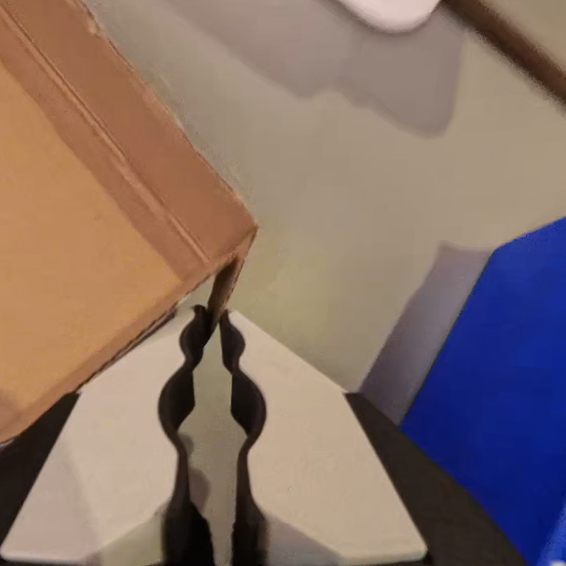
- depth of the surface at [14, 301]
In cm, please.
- 13.0 cm.
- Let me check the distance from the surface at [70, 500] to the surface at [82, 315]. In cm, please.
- 8.6 cm.
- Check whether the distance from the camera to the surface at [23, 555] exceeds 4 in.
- No.
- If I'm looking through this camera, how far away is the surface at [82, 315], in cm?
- 13.8 cm.
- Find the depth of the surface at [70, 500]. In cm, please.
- 6.2 cm.
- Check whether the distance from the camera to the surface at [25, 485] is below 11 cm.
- Yes.
